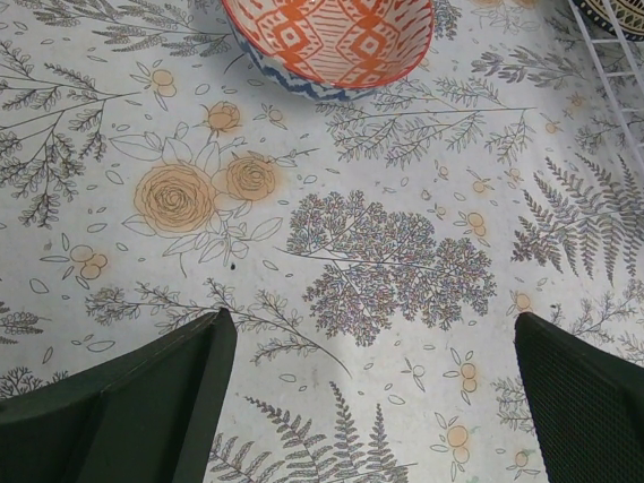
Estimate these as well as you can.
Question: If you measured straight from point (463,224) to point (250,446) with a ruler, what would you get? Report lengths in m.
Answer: approx. 0.178 m

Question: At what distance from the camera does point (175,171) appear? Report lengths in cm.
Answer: approx. 26.8 cm

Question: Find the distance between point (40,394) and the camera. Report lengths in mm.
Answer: approx. 86 mm

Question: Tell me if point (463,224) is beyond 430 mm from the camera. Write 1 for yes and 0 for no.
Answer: 0

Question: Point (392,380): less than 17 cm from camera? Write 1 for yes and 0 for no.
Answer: 0

